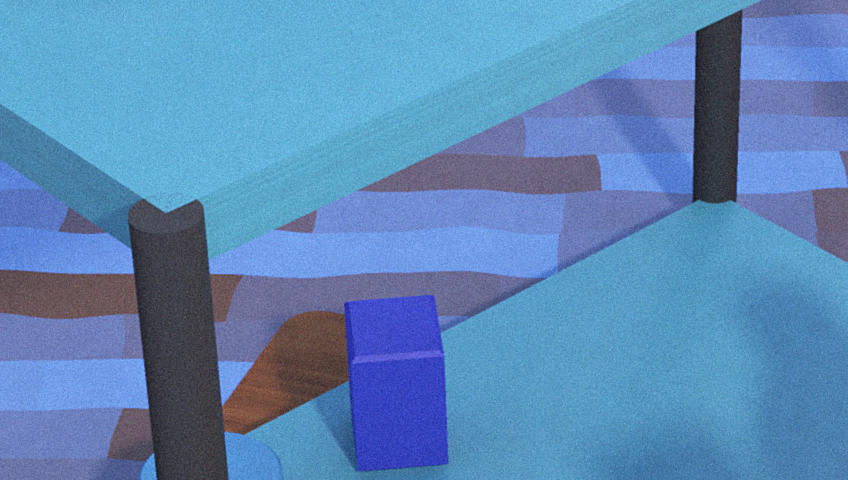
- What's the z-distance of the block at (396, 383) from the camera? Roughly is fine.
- ~33 in
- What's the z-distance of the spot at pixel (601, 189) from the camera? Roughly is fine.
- ~40 in
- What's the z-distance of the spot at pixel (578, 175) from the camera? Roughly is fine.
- ~41 in
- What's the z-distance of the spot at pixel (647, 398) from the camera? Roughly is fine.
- ~35 in
